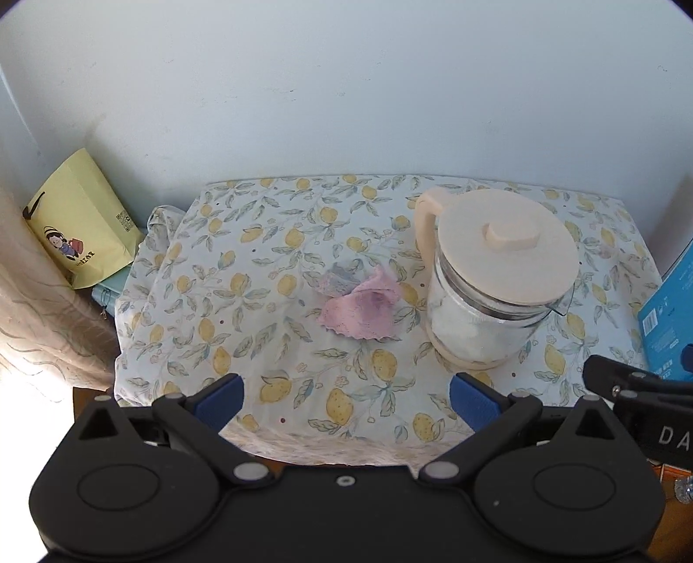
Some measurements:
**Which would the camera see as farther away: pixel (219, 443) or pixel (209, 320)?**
Pixel (209, 320) is further away.

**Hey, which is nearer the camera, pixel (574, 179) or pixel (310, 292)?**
Pixel (310, 292), I think.

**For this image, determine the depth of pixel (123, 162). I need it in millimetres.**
Somewhere near 651 mm.

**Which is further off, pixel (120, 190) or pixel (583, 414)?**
Pixel (120, 190) is farther.

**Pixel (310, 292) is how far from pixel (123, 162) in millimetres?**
628 mm or so.

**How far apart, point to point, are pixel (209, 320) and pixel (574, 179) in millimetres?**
That's roughly 786 mm.

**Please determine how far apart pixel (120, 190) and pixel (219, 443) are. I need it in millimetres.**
~936 mm

